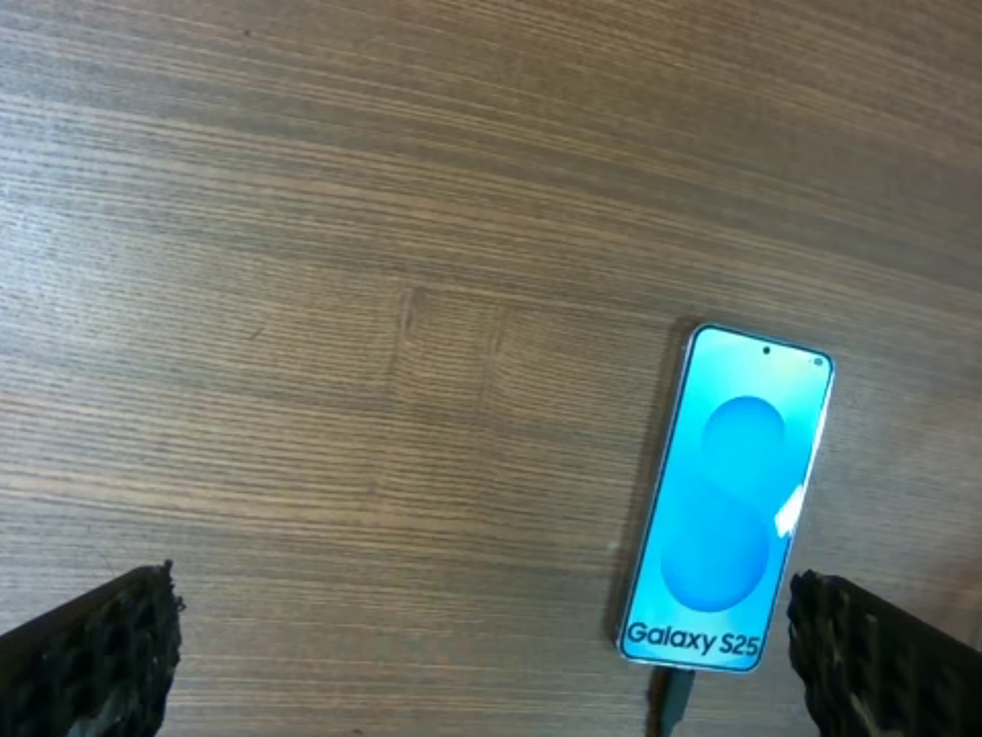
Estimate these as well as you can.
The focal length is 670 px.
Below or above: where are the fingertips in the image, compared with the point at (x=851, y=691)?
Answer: above
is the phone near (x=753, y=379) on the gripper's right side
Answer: yes
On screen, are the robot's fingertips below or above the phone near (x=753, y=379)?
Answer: below
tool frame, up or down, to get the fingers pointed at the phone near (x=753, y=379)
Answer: down
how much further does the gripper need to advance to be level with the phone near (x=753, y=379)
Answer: 7.1 in
